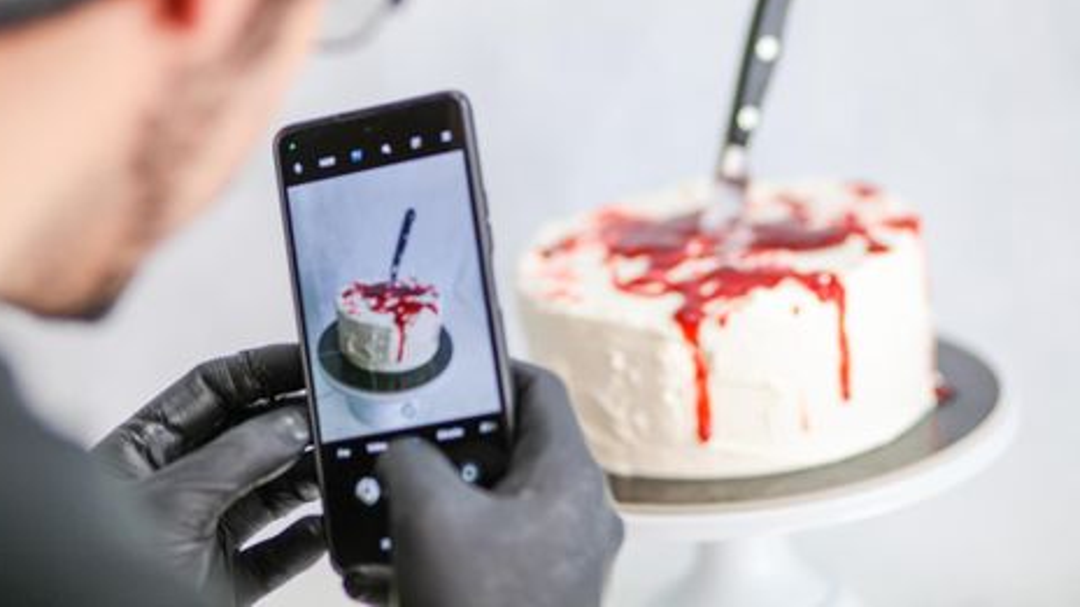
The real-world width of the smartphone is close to 6.2 cm.
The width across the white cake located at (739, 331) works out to 15.5 cm.
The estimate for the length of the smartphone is 14.5 cm.
